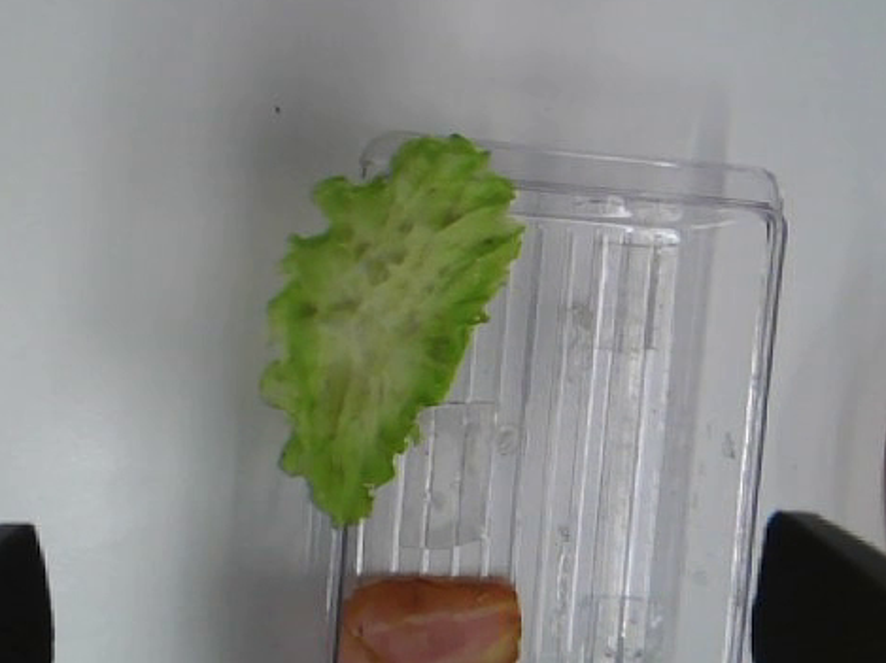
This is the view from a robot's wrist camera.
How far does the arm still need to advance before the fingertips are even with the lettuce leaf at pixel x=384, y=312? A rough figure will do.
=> approx. 15 centimetres
